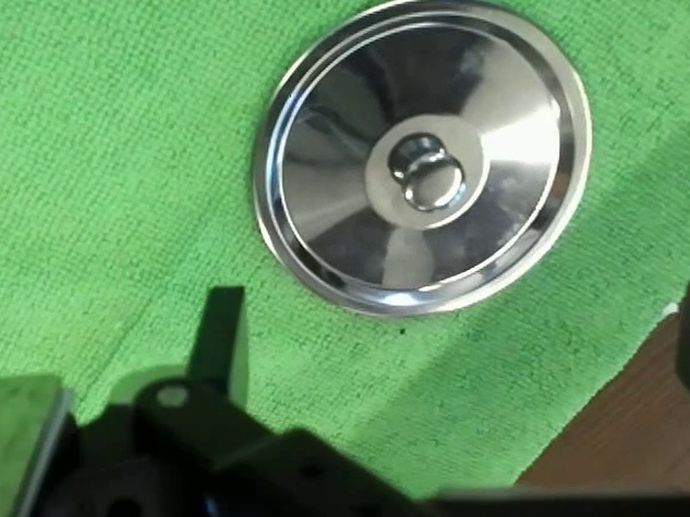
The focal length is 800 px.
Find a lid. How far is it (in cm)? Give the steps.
Position in the image: (422, 151)
Endpoints: (255, 155), (589, 155)
Size in pixels = 589 - 255 = 334 px
Physical size ≈ 9.4 cm
Depth = focal length · physical size / size in pixels = 800 · 9.4 / 334 = 22.5 cm
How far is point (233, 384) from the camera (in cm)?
12.9
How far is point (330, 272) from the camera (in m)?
0.234
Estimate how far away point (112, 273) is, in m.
0.226
